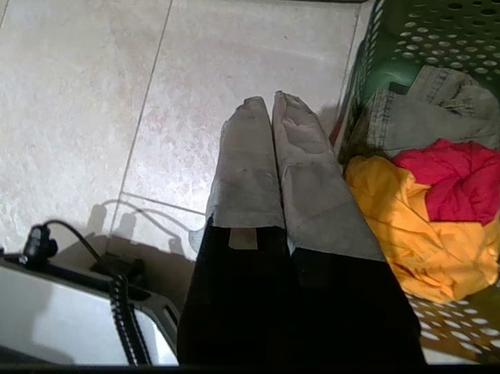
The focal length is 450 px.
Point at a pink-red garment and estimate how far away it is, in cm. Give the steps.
Position in the image: (463, 168)
Endpoints: (449, 220), (456, 143)
Size in the image = √((456 - 449)² + (220 - 143)²) = 77 px
True size ≈ 10.8 cm
Depth = focal length · true size / size in the image = 450 · 10.8 / 77 = 63.1 cm
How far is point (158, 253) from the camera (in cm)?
78.7
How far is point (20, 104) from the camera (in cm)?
87.1
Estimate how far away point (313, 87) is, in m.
0.78
